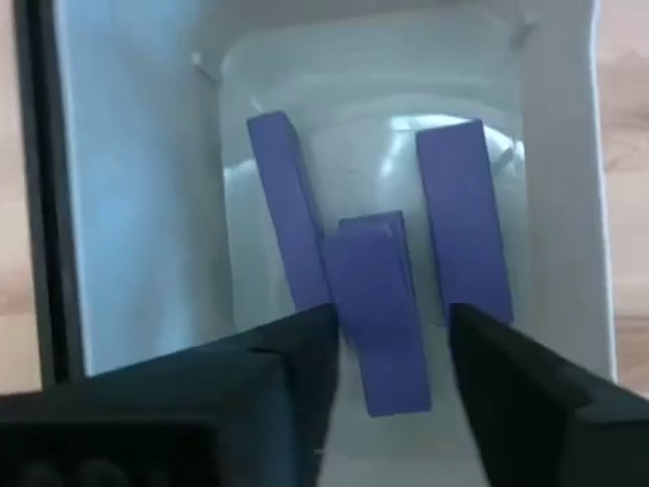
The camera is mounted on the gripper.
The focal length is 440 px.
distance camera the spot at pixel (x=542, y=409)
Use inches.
2.4 in
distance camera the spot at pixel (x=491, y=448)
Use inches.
3.1 in
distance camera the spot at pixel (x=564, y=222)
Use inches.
6.7 in
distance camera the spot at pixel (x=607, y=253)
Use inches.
6.5 in
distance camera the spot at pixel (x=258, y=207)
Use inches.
7.3 in
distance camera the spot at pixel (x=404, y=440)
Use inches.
7.1 in
